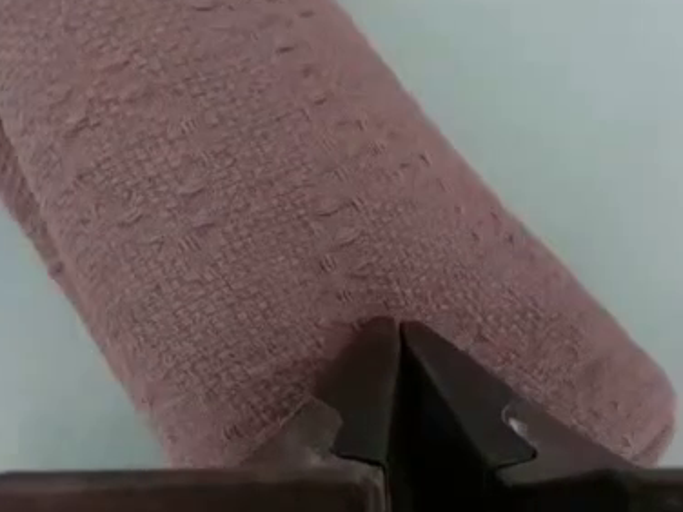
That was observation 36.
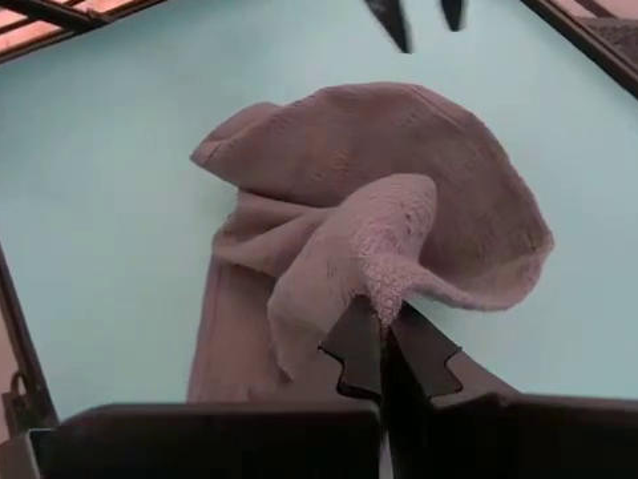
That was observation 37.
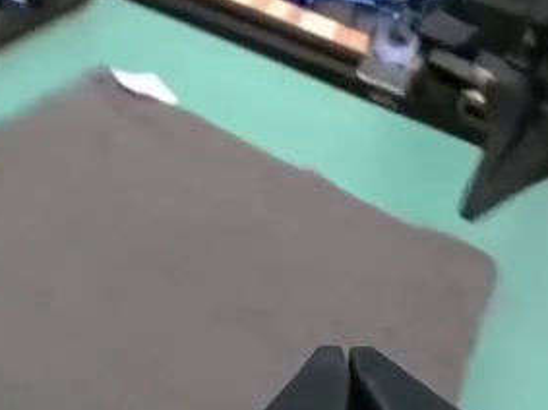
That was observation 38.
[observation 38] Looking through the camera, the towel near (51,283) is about 328 millimetres away.
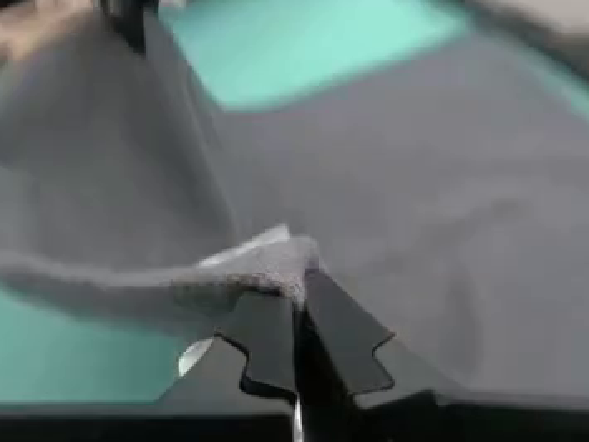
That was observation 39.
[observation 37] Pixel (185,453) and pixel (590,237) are 505 millimetres apart.
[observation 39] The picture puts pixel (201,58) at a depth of 676 millimetres.
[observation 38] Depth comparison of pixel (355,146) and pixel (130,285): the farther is pixel (355,146).
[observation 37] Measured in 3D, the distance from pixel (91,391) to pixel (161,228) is 177 millimetres.
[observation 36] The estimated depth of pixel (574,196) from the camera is 157 millimetres.
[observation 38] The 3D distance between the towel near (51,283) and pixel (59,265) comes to 15 millimetres.
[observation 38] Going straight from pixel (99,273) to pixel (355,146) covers 300 millimetres.
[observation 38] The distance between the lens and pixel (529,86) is 363 millimetres.
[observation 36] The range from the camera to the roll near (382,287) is 107 millimetres.
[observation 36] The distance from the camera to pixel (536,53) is 162 millimetres.
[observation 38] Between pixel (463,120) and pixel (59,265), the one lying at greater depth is pixel (463,120).
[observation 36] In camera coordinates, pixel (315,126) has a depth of 111 millimetres.
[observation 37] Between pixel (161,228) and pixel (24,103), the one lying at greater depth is pixel (24,103).
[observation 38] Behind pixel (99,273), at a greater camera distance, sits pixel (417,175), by 222 millimetres.
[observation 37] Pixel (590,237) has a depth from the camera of 443 millimetres.
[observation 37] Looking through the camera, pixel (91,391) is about 404 millimetres away.
